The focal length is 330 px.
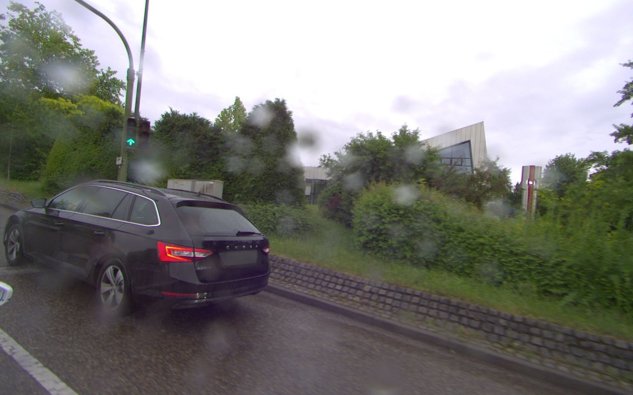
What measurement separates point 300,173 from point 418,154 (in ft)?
13.9

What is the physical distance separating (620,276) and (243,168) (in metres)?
8.91

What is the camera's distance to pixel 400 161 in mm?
11772

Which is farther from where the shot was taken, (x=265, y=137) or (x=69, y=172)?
(x=69, y=172)

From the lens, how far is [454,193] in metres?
10.7

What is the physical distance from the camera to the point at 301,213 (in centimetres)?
984

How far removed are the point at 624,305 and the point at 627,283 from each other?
13.6 inches

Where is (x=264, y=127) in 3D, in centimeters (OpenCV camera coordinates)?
(-168, -240, 1032)

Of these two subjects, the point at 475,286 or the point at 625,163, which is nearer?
the point at 475,286

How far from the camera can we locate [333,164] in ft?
51.2

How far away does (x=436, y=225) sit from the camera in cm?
701

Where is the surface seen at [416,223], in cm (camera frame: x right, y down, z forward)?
(212, 37, 701)

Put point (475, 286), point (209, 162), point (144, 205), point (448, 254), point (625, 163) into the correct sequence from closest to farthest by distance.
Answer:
1. point (144, 205)
2. point (475, 286)
3. point (448, 254)
4. point (209, 162)
5. point (625, 163)

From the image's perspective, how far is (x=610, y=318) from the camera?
14.4 feet

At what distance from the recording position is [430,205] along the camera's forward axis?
7.46m

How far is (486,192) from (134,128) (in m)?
10.5

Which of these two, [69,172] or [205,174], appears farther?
[69,172]

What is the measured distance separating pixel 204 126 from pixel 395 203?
7.63 metres

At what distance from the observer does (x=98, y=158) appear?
12.5 m

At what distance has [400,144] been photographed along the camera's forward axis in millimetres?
11415

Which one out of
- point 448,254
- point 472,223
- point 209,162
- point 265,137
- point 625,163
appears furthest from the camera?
point 625,163

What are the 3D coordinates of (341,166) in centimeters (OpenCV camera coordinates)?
(103, -175, 1462)

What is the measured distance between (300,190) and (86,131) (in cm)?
990
